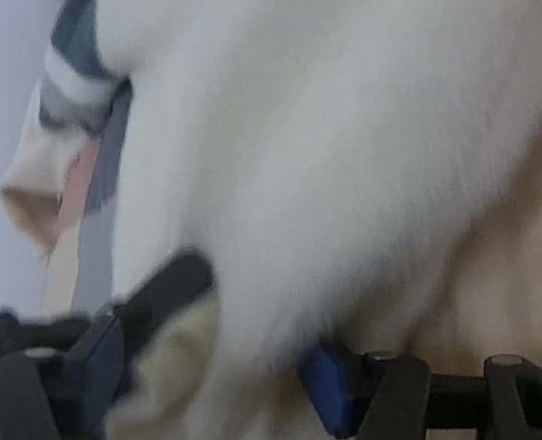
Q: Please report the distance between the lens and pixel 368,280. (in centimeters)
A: 14.0 centimeters
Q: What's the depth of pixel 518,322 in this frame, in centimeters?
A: 13.8 centimeters
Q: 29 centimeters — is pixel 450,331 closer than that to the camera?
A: yes
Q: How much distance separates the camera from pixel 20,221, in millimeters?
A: 627 millimeters
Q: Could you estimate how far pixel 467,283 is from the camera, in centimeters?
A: 15.5 centimeters
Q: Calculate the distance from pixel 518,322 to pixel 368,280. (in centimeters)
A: 4.3 centimeters
